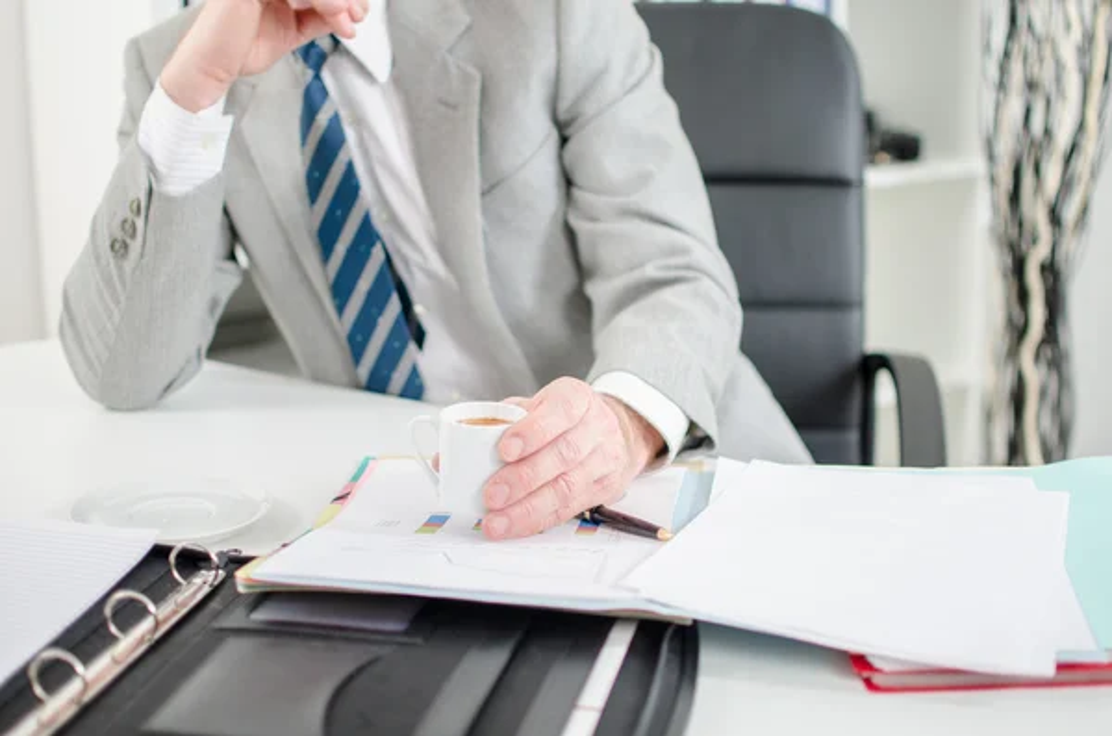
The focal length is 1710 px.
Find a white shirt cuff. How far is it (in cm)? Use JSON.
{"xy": [182, 143], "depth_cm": 128.9}
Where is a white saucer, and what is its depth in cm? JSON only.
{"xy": [175, 508], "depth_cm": 107.7}
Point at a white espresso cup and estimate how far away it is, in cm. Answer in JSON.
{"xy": [466, 451], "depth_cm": 98.9}
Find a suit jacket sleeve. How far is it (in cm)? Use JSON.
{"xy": [145, 275], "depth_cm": 132.2}
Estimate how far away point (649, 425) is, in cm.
112.8
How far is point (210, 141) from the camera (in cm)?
130.0
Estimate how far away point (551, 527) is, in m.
0.998
